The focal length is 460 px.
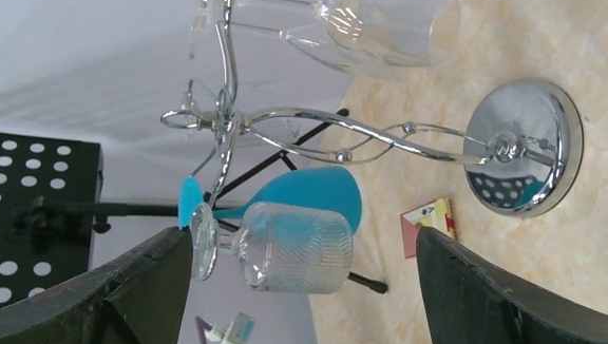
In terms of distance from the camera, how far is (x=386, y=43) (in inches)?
13.40

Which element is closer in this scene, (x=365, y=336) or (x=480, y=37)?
(x=480, y=37)

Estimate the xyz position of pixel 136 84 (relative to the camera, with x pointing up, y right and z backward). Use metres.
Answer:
(0.154, -0.295, -0.811)

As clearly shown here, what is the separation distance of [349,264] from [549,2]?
34.7cm

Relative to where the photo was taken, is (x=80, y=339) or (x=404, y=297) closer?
(x=80, y=339)

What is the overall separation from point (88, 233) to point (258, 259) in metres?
0.518

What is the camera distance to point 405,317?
670 mm

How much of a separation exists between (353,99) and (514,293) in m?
0.807

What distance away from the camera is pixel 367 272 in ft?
2.559

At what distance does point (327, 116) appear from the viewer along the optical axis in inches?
17.20

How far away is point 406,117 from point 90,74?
0.531 meters

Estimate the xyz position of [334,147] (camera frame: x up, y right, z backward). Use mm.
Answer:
(51, 63, -946)

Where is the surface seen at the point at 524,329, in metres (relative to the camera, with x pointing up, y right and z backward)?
(-0.027, 0.037, -0.075)

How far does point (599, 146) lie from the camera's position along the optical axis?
0.403 metres

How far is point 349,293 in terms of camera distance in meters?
0.843

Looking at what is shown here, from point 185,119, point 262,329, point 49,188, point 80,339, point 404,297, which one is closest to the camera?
point 80,339

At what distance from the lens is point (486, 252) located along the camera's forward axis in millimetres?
526

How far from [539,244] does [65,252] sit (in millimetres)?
656

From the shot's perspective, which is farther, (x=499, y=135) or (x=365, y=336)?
(x=365, y=336)

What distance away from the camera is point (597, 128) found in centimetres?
40.6

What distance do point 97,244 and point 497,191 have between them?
0.840 metres

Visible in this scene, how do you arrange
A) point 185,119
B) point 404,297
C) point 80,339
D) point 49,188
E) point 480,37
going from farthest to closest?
point 49,188, point 404,297, point 480,37, point 185,119, point 80,339

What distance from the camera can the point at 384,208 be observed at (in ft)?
2.438
